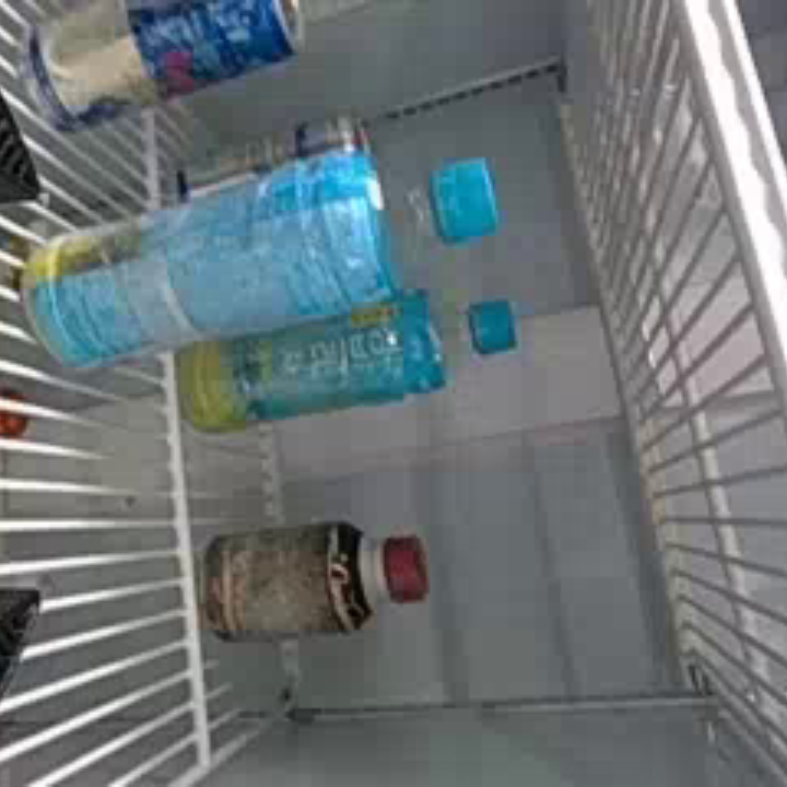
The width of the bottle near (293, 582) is 2.4 inches.
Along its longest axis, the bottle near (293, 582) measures 5.1 inches.
